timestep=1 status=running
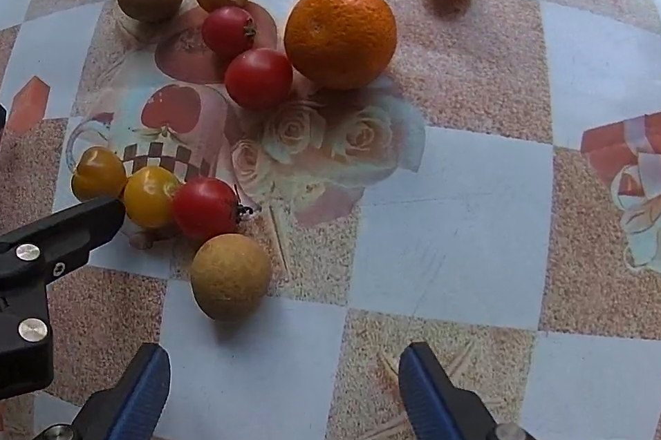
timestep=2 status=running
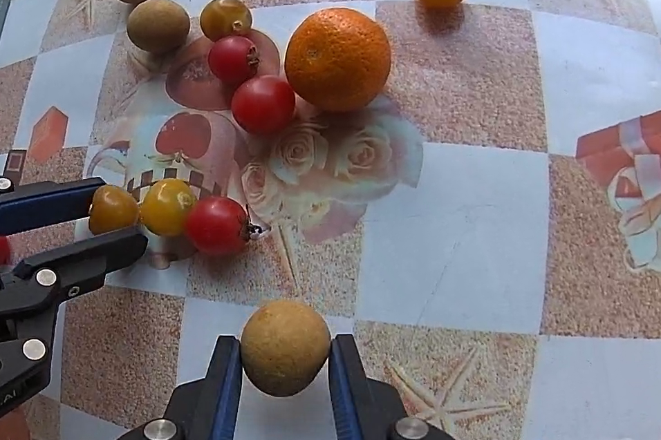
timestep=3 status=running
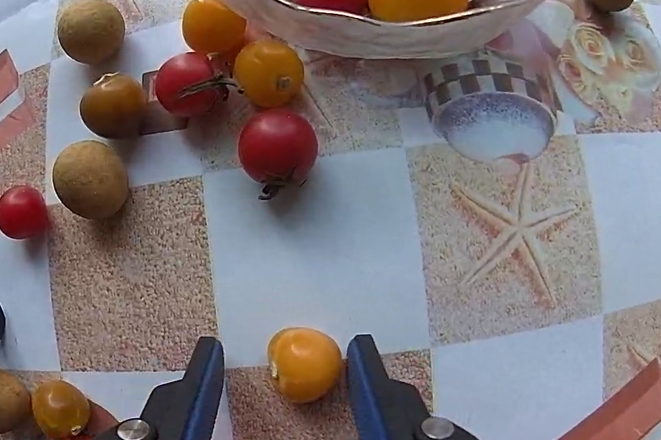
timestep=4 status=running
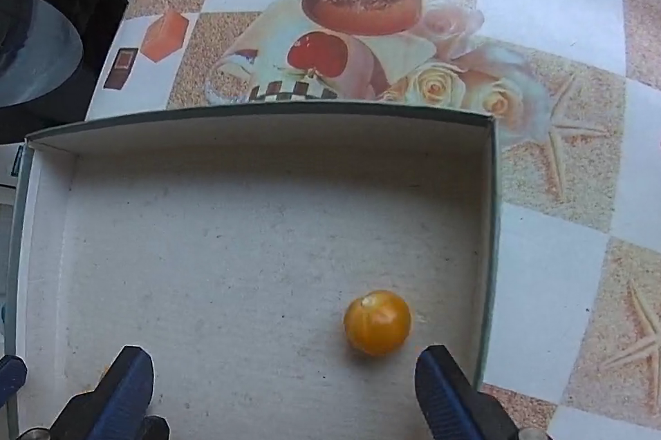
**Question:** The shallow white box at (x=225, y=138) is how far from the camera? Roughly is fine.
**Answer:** Around 165 mm.

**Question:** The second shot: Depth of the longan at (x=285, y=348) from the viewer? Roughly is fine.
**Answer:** Around 105 mm.

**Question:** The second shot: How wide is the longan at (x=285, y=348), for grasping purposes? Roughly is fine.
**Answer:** Around 26 mm.

